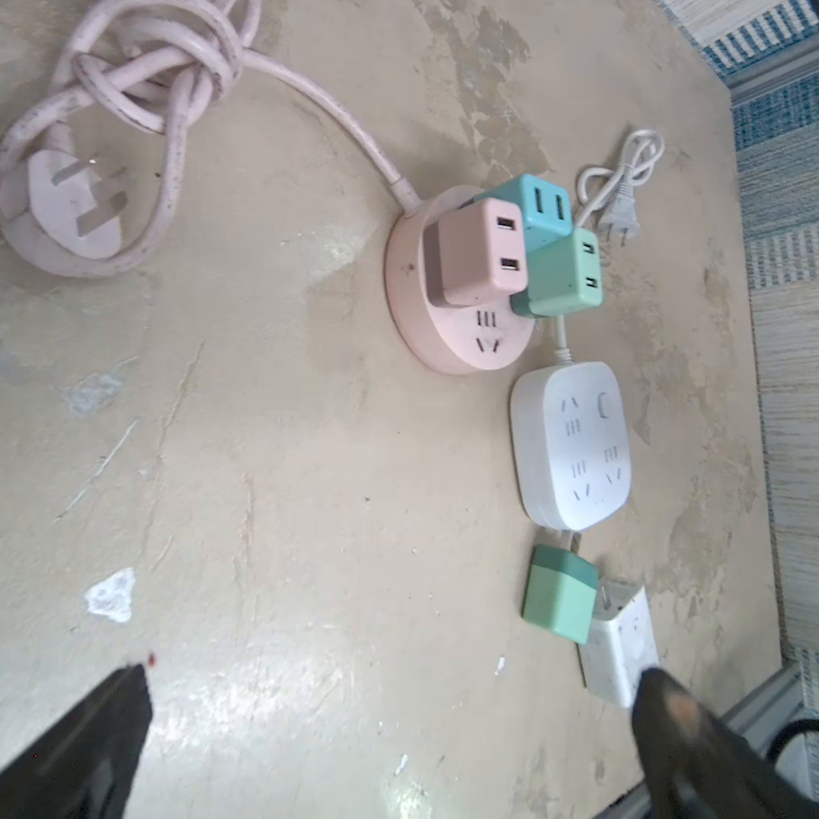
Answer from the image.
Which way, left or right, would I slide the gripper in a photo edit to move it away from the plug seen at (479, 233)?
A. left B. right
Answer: A
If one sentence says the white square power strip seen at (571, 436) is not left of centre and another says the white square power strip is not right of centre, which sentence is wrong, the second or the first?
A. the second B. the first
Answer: A
